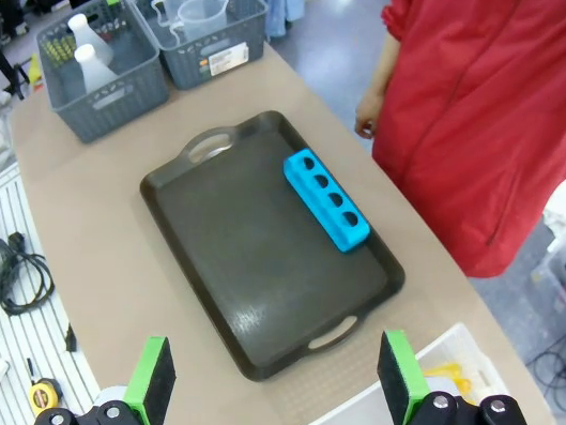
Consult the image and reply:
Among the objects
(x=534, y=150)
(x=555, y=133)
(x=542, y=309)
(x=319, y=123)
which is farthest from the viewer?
(x=542, y=309)

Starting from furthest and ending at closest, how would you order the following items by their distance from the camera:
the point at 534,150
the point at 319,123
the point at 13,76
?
the point at 13,76, the point at 319,123, the point at 534,150

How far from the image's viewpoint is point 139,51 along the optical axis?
2.605ft

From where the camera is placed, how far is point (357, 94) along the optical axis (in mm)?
1895

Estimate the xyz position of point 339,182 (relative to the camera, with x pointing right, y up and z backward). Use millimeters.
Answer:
(97, 52, -663)

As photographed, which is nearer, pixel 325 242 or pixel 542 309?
pixel 325 242

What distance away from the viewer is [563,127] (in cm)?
42.1

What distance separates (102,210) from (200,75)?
326 millimetres

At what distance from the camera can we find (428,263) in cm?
60.3

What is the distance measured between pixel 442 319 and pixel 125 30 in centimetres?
91.7

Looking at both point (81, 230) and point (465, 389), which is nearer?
point (465, 389)

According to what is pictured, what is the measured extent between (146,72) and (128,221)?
0.876 ft

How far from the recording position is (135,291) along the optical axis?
0.586 metres

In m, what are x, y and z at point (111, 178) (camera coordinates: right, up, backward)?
(-0.316, 0.066, -0.673)

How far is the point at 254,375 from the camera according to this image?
516 millimetres

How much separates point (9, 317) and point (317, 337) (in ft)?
2.206

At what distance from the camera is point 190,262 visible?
1.963ft

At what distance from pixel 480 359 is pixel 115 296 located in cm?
57.0

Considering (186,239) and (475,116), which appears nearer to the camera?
(475,116)

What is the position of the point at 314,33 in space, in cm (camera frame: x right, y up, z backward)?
(18.4, 103.3, -208.7)

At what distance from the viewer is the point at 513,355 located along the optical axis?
53.2cm

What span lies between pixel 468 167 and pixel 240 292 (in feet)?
1.351

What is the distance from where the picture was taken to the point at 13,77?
1.785 m
